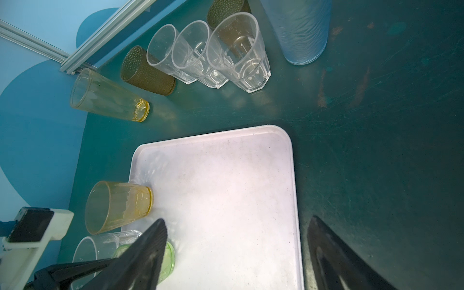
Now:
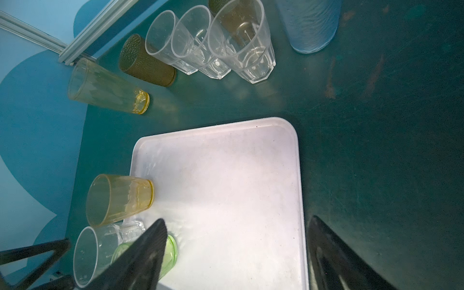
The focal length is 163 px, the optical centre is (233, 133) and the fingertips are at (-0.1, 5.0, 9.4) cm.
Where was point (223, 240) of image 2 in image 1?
[221, 246]
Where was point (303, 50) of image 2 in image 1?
[296, 62]
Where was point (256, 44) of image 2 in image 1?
[252, 56]
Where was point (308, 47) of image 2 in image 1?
[300, 59]
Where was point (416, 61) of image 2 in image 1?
[399, 73]
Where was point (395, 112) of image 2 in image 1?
[381, 120]
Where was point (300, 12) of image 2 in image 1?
[292, 29]
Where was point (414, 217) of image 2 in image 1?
[402, 220]
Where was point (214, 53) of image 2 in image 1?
[212, 65]
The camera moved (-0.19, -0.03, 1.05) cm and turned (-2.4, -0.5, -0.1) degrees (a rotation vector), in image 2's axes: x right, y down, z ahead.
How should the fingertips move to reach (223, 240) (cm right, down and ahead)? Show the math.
Match in image 1: (221, 246)
Lens distortion: small
Corrected for the turn = (221, 246) rotated by (2.4, 0.5, 0.1) degrees = (223, 236)
Disparity in y = 236 - 240 = -4 px, too small to triangulate
Estimated depth ≈ 25.5 cm
Right of the camera ≈ -1.5 cm
Down from the camera ≈ 15.7 cm
Offset = (right, down, depth) - fingertips = (-1.5, 15.7, 25.5) - (-0.1, 5.0, 9.4) = (-1.4, 10.7, 16.1) cm
Between the fingers? no
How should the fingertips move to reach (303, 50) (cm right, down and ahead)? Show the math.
Match in image 1: (296, 62)
Lens distortion: small
Corrected for the turn = (296, 62) rotated by (2.4, 0.5, 0.1) degrees = (299, 54)
Disparity in x = 299 - 303 = -4 px, too small to triangulate
Estimated depth ≈ 24.7 cm
Right of the camera ≈ 10.7 cm
Down from the camera ≈ -11.8 cm
Offset = (right, down, depth) - fingertips = (10.7, -11.8, 24.7) - (-0.1, 5.0, 9.4) = (10.8, -16.8, 15.3) cm
Between the fingers? no
